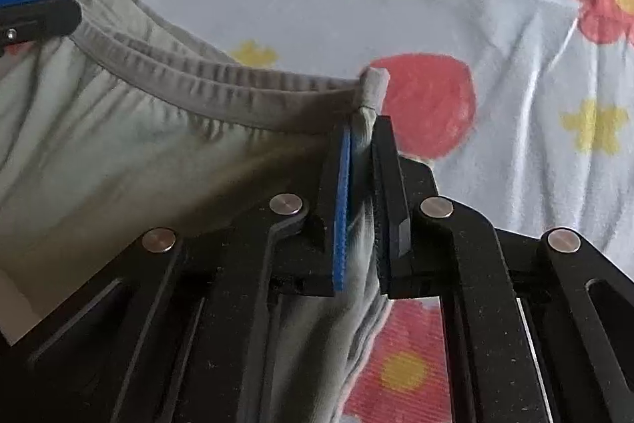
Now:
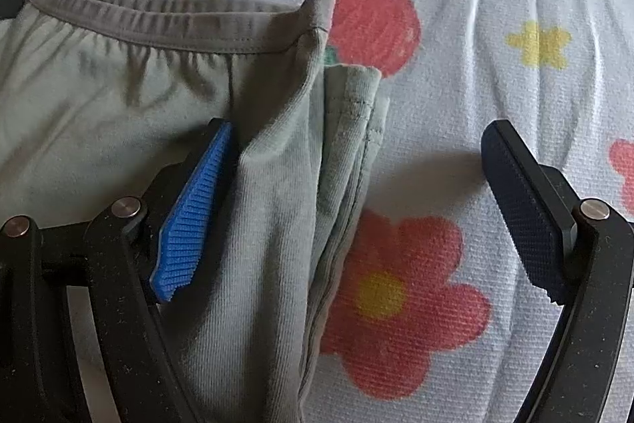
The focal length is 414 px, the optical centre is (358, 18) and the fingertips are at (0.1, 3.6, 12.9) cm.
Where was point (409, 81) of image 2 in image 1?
[458, 164]
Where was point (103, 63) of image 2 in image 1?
[161, 128]
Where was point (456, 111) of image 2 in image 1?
[501, 200]
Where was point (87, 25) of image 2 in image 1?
[142, 86]
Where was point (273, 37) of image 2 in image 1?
[325, 116]
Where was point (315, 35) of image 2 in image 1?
[363, 114]
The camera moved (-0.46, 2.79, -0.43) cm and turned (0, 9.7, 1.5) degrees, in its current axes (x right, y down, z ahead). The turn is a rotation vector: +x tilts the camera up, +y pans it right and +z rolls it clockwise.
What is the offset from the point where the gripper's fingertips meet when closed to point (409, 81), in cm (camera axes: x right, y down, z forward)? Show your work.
In image 1: (458, 164)
Lens distortion: too large to triangulate
Depth: about 14.0 cm
Right of the camera = (x - centre x) * depth / focal length = (409 - 358) * 14.0 / 414 = 1.7 cm
Down from the camera = (y - centre y) * depth / focal length = (81 - 18) * 14.0 / 414 = 2.1 cm
From the fingertips = (right, down, depth) - fingertips = (1.7, 2.1, 14.0) - (0.1, 3.6, 12.9) = (1.6, -1.5, 1.1) cm
Between the fingers? maybe
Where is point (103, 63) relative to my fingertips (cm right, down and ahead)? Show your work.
In image 1: (161, 128)
Lens distortion: too large to triangulate
Depth: about 13.0 cm
Right of the camera: about -9.3 cm
Down from the camera: about 1.6 cm
From the fingertips = (right, down, depth) - fingertips = (-9.3, 1.6, 13.0) - (0.1, 3.6, 12.9) = (-9.4, -2.0, 0.1) cm
Between the fingers? no
